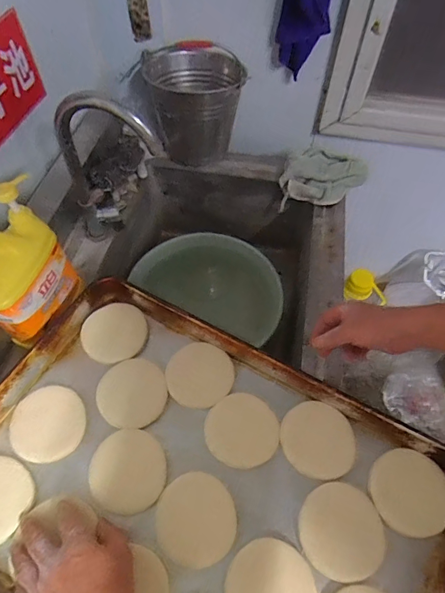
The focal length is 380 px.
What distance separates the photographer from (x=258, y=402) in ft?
1.81

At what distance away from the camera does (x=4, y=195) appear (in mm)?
533

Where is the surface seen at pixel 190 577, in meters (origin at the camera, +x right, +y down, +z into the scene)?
(-0.038, 0.328, 0.447)

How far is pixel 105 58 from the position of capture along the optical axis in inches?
36.78

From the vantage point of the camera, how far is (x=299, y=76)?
34.86 inches

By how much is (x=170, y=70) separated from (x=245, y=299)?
569 mm

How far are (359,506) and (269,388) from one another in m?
0.20

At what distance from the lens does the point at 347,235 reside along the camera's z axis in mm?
1369

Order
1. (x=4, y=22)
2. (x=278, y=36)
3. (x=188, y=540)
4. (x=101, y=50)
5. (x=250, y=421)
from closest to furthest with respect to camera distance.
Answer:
(x=188, y=540), (x=250, y=421), (x=4, y=22), (x=278, y=36), (x=101, y=50)

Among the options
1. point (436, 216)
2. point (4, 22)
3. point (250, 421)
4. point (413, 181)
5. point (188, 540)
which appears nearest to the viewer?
point (188, 540)

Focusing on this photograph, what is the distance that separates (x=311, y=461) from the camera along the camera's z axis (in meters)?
0.52

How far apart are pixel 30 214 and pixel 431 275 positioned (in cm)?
114.3

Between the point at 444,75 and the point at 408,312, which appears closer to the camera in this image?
the point at 408,312

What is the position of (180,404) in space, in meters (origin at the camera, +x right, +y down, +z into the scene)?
(-0.062, 0.158, 0.561)

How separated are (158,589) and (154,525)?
0.06 m

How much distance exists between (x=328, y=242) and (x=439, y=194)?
0.58 m

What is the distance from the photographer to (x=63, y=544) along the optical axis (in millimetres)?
406

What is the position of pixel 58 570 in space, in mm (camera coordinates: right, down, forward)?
(-163, 273, 382)

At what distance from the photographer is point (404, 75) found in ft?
2.84

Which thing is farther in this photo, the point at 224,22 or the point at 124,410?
the point at 224,22

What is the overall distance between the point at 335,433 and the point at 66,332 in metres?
0.43

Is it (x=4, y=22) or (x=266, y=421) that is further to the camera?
(x=4, y=22)

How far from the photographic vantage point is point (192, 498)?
49.2 cm
